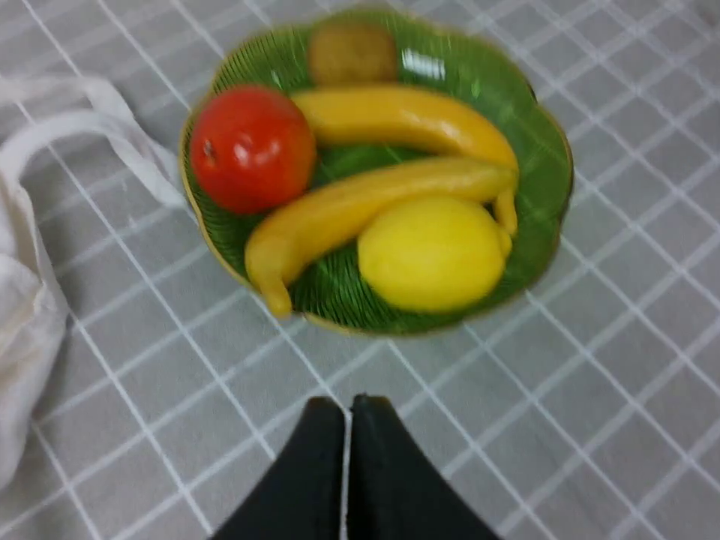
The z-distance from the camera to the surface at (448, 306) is 15.1 inches.
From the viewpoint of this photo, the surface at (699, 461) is 15.4 inches away.
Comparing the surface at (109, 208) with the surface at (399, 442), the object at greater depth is the surface at (109, 208).
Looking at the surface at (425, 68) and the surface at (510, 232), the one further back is the surface at (425, 68).
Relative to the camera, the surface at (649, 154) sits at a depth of 19.6 inches.
